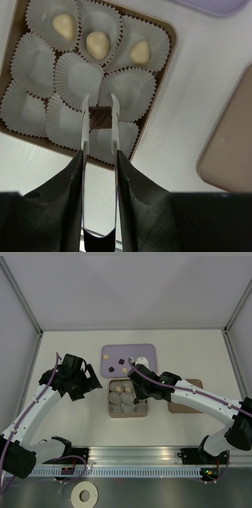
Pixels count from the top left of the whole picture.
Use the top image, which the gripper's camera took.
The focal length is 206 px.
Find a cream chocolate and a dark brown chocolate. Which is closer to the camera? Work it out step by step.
Cream chocolate: at (98, 44), depth ≈ 25.8 cm
Dark brown chocolate: at (101, 117), depth ≈ 16.8 cm
Depths: 16.8 < 25.8
Closer: dark brown chocolate
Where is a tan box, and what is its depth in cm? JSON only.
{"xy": [168, 37], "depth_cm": 25.0}
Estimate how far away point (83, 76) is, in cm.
28.4
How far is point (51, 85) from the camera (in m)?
0.284
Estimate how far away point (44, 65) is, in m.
0.287
